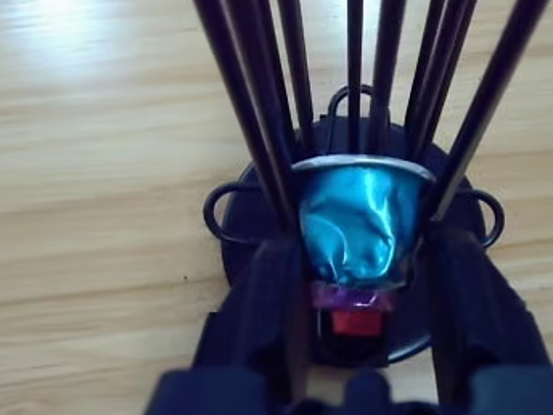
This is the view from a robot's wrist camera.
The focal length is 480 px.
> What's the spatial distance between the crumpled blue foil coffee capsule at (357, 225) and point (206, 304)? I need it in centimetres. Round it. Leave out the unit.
12
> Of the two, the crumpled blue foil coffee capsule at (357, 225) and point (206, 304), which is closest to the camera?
crumpled blue foil coffee capsule at (357, 225)
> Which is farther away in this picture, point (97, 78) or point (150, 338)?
point (97, 78)
